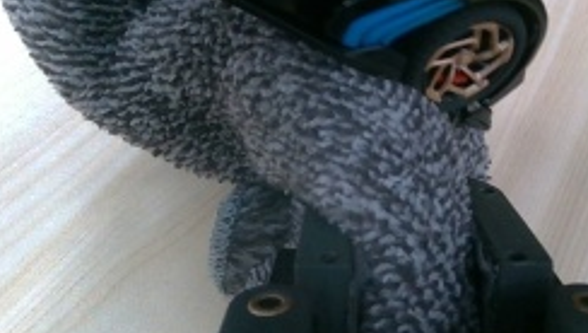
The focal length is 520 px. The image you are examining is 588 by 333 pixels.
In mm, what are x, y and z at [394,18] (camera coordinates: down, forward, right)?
(-20, 72, 14)

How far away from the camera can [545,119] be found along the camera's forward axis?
0.649 feet

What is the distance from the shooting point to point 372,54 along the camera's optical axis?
0.072 metres

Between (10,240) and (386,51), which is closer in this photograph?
(386,51)

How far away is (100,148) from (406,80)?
5.03 inches

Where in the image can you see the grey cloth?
(324,153)

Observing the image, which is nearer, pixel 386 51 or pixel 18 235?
pixel 386 51

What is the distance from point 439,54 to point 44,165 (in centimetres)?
14.1

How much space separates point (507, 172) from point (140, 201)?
126mm

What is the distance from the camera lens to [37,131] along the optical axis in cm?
18.0

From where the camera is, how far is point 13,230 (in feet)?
0.530

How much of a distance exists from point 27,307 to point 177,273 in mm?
40

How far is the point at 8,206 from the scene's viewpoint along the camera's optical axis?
16.6 centimetres

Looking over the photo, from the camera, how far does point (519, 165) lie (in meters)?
0.185

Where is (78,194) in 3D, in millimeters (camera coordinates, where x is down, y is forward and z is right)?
(9, 169, -66)

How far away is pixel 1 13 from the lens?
0.674 feet

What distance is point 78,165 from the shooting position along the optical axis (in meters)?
0.174
